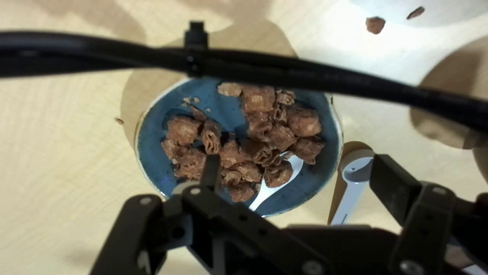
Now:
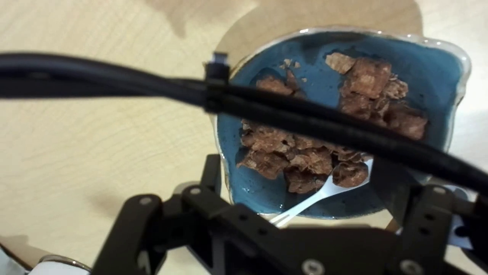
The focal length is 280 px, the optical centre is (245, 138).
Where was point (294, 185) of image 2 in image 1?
[235, 197]
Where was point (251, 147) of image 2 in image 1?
[187, 176]
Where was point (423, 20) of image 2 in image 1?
[287, 35]
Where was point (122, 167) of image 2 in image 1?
[83, 222]
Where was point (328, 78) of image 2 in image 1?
[227, 103]
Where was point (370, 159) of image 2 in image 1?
[292, 155]
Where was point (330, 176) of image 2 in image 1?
[263, 181]
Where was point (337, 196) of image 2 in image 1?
[277, 193]
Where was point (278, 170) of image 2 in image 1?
hidden
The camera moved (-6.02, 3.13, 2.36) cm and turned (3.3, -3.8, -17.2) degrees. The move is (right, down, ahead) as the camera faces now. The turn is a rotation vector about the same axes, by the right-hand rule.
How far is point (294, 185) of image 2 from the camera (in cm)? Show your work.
Same point in image 1: (235, 197)
Lens distortion: small
Corrected for the turn = (235, 197) rotated by (-3.3, 3.8, 17.2) degrees = (234, 211)
Parallax in x = 234 - 294 = -60 px
Pixels from centre = 234 - 245 = -11 px
Depth = (focal length · move right - pixels from centre · move ahead) / parallax = (280 · (-6.02) - (-11) · 2.36) / (-60) = (-1685.6 - (-25.96)) / (-60) = -1659.64 / (-60) = 27.7 cm
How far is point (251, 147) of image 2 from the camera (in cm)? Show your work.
Same point in image 1: (187, 176)
Lens distortion: small
Corrected for the turn = (187, 176) rotated by (-3.3, 3.8, 17.2) degrees = (195, 176)
Parallax in x = 195 - 251 = -56 px
Pixels from centre = 195 - 245 = -50 px
Depth = (focal length · move right - pixels from centre · move ahead) / parallax = (280 · (-6.02) - (-50) · 2.36) / (-56) = (-1685.6 - (-118)) / (-56) = -1567.6 / (-56) = 28.0 cm
